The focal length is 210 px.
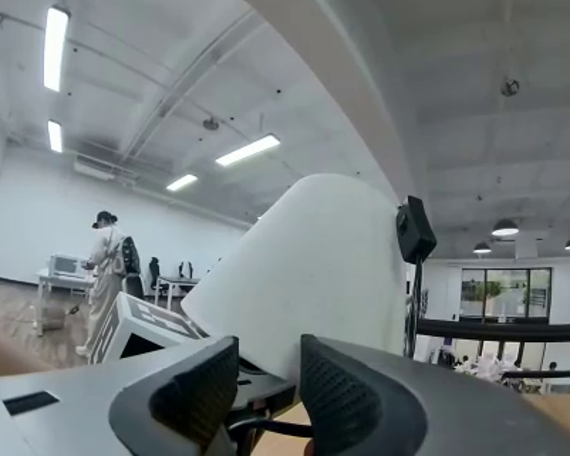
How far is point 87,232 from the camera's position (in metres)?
4.339

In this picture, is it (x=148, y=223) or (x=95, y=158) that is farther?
(x=148, y=223)

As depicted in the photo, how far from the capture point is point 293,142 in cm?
422.5

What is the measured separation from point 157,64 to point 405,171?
322.4cm

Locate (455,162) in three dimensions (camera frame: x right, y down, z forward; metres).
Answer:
(3.532, -1.348, 3.762)

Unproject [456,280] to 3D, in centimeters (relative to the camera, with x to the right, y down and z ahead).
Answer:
(580.0, 173.7, 615.0)

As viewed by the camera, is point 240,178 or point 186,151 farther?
point 240,178

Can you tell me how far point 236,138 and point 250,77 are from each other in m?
1.660

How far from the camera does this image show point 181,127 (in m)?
3.854

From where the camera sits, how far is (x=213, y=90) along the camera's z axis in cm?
292.7

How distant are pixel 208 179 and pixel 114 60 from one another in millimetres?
4662

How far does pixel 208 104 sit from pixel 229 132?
0.838m

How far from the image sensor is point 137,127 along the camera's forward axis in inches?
131.31

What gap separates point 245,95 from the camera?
3.053 m

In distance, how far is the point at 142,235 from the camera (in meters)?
5.491

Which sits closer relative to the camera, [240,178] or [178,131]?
[178,131]

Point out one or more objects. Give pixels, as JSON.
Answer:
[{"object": "shade", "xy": [320, 263]}]

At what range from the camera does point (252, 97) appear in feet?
10.086
